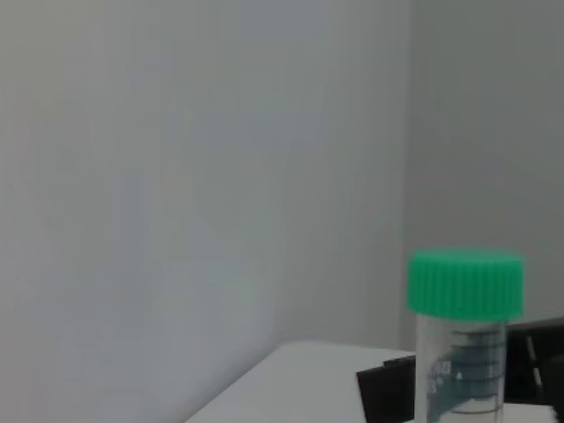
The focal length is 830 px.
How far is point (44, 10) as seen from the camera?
49.1cm

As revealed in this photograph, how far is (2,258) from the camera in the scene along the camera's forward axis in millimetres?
467

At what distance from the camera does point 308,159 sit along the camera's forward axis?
88.3 centimetres

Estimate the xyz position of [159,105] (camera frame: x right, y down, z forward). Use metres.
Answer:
(-0.090, -0.078, 0.613)

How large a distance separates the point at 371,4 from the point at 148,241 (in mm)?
553

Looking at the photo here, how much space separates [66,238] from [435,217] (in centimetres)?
80.7

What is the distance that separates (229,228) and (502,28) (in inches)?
24.38

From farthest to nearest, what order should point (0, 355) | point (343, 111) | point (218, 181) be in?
point (343, 111) > point (218, 181) > point (0, 355)

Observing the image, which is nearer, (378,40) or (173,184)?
(173,184)

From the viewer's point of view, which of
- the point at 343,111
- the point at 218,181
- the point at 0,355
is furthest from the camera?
the point at 343,111

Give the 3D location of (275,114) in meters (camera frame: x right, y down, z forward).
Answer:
(-0.007, -0.092, 0.799)

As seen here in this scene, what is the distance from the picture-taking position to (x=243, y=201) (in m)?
0.747

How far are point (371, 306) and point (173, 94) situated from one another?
57.3 cm

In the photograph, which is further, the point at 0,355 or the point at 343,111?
the point at 343,111

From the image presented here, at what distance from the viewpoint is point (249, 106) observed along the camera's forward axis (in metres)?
0.748

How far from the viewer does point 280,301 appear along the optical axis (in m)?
0.841

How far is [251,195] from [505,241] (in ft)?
1.868

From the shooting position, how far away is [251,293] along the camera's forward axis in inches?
30.62

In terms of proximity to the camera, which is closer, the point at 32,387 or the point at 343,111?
the point at 32,387

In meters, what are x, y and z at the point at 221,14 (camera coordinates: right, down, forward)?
(-0.050, -0.162, 0.693)

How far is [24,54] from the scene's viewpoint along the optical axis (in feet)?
1.564

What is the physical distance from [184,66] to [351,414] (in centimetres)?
30.7

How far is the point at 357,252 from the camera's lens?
105.7cm
